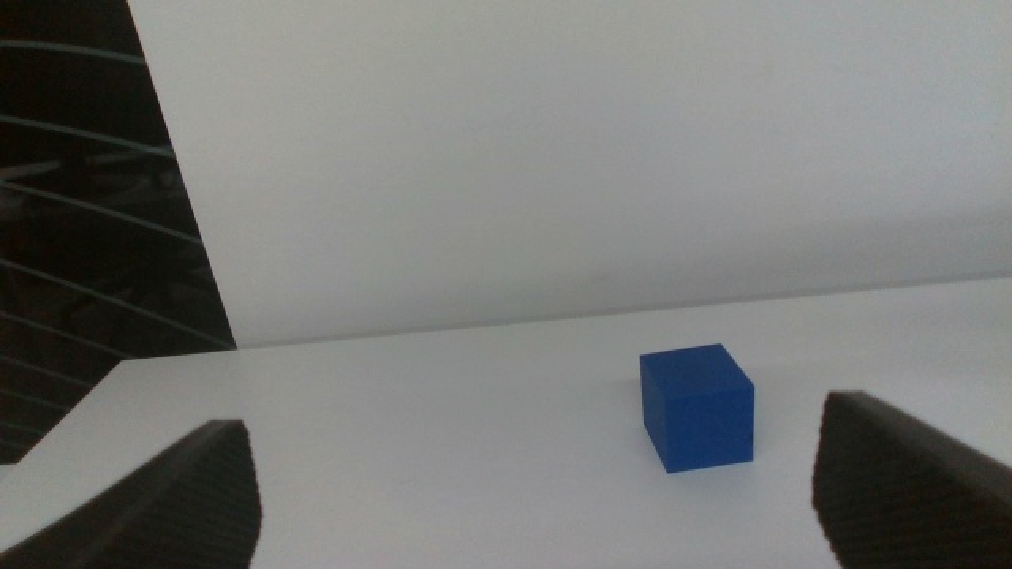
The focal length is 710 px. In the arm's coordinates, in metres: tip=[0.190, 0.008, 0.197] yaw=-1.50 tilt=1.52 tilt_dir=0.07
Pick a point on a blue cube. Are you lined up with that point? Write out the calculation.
Blue cube: pixel (696, 408)
Where the gripper would land if lowered straight down: below the image
Offset right in the image ≈ 0.085 m
Offset up in the image ≈ 0.229 m
Image right, in the arm's axes = (cos(yaw), sin(yaw)) = (cos(-1.50), sin(-1.50)) = (0.071, -0.997)
Image up, in the arm's axes = (-sin(yaw), cos(yaw)) = (0.997, 0.071)
Move = offset right × image right + offset up × image up = 0.085 × (0.071, -0.997) + 0.229 × (0.997, 0.071) = (0.234, -0.068) m
New position = tip + move = (0.190, 0.008) + (0.234, -0.068) = (0.424, -0.060) m
Length of the move = √(0.234² + (-0.068)²) = 0.244 m
Lined up (within 0.02 m)? 0.244 ≥ 0.02, so no
